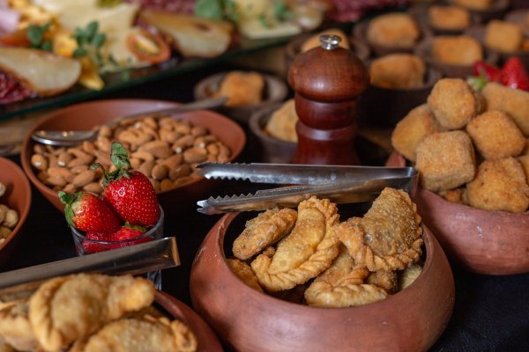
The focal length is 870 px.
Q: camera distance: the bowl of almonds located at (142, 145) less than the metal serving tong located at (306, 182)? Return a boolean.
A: false
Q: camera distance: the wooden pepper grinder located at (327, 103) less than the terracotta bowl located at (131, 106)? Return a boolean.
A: true
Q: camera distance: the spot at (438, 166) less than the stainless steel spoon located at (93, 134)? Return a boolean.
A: true
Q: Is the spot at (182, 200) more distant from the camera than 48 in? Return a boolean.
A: false
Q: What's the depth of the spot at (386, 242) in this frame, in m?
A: Around 0.568 m.
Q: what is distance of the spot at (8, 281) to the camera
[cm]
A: That's 52.3 cm.
